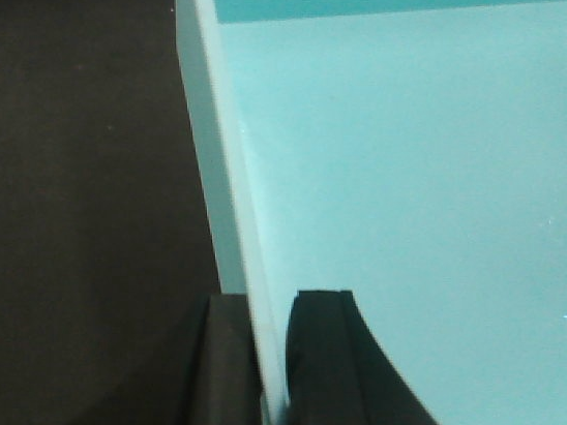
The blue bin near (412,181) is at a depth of 9.0 in.
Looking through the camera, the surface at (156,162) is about 23.6 in away.
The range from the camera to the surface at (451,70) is 9.5 in.
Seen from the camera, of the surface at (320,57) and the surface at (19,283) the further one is the surface at (19,283).
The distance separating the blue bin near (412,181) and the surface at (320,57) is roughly 2.7 in.
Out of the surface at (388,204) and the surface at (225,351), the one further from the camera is the surface at (388,204).
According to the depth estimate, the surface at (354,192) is 8.8 in from the camera.
